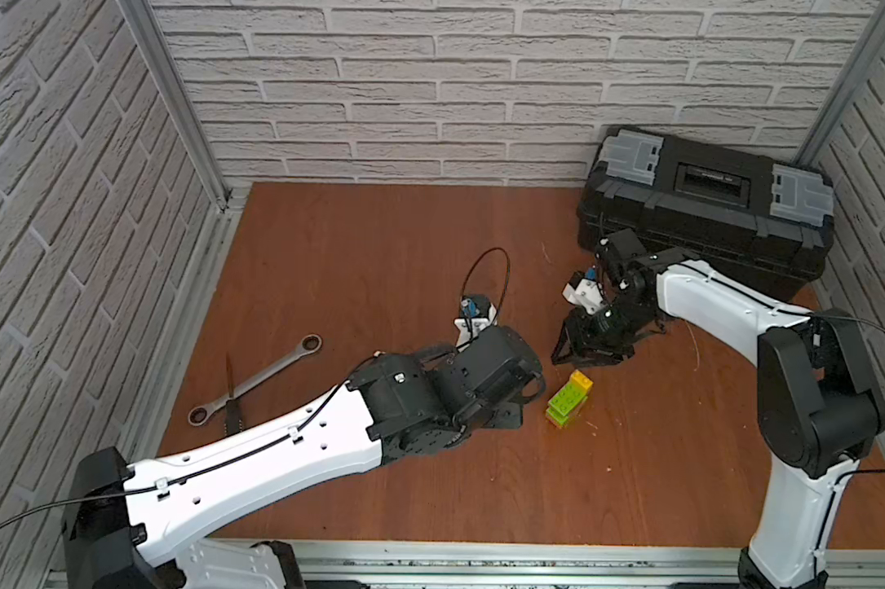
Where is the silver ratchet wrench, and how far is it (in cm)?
(210, 407), 92.9 cm
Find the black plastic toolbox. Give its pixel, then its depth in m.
(647, 195), 0.998 m
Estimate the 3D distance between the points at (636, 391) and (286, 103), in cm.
80.9
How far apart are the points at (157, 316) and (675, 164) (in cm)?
94.7
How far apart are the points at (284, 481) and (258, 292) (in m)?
0.692
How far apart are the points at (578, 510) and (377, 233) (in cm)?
63.1
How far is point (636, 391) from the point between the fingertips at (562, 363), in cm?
14.1
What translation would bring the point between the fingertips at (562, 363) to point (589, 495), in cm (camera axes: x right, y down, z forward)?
2.9, 17.9, -6.7
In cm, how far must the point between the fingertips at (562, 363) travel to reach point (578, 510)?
21.1
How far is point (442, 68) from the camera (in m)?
1.046
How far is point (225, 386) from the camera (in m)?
0.950
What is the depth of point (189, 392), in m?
0.953
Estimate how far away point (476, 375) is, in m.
0.529
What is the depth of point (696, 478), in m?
0.876
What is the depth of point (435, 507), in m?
0.846
